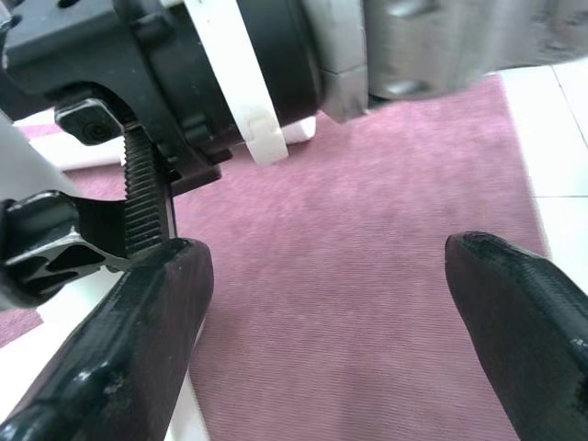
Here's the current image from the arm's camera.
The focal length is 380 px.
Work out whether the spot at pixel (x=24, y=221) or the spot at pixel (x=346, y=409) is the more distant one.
spot at pixel (x=346, y=409)
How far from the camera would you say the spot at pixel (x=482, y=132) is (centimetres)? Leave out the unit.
24.4
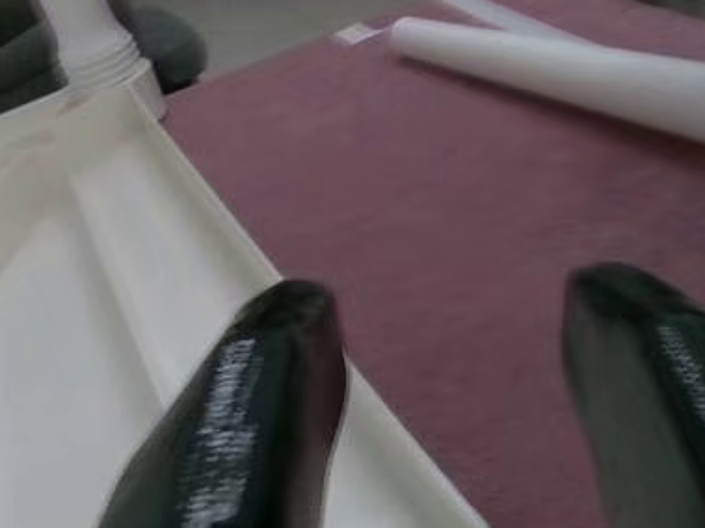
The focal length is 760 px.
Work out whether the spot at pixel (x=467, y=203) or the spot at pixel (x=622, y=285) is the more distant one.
spot at pixel (x=467, y=203)
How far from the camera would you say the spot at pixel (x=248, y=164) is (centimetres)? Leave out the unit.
45.1
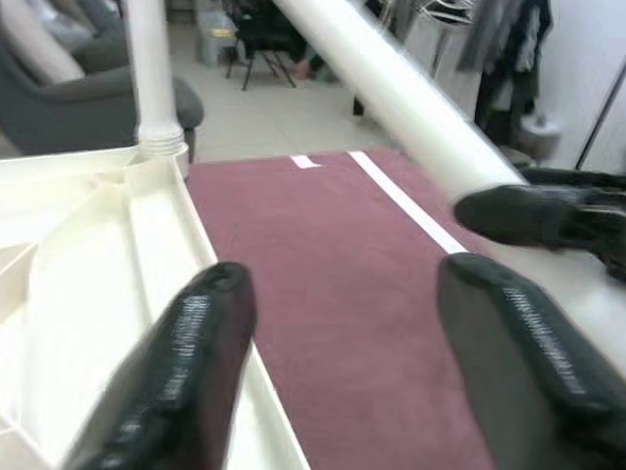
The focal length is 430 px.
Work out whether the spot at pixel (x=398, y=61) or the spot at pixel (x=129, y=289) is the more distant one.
spot at pixel (x=129, y=289)
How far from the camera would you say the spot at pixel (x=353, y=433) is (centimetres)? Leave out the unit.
26.5
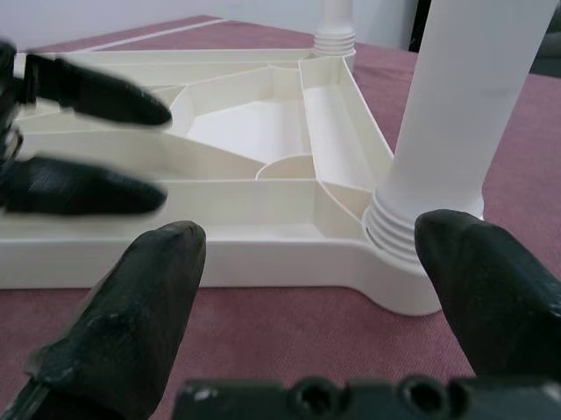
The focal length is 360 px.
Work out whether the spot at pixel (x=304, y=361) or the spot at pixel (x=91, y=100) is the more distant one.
spot at pixel (x=91, y=100)
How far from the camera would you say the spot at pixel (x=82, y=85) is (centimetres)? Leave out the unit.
19.5
